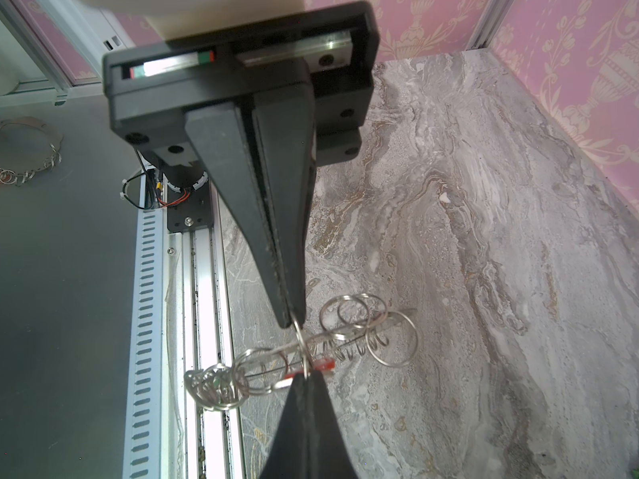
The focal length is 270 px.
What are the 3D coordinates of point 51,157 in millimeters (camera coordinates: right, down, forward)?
(-487, -140, 462)

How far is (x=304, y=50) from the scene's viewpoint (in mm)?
96

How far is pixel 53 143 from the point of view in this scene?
0.474 metres

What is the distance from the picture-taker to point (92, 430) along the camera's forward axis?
1.005 feet

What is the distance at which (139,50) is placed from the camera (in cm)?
9.2

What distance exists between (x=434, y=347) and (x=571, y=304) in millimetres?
224

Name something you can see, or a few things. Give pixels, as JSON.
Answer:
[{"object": "red-tagged key", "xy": [324, 365]}]

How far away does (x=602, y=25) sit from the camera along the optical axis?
1.688 ft

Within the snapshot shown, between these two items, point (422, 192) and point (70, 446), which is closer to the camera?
point (70, 446)

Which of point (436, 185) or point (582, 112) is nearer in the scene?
point (436, 185)

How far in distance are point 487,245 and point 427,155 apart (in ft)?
0.625

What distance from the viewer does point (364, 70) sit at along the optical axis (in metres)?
0.110

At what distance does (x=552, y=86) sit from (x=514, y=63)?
11.7 centimetres

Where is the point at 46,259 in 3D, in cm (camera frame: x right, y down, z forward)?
(-41.1, 2.8, 38.6)

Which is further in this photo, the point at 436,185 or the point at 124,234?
the point at 436,185

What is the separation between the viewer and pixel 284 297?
0.336ft

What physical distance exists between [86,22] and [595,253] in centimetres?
75.8

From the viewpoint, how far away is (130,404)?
0.320 metres
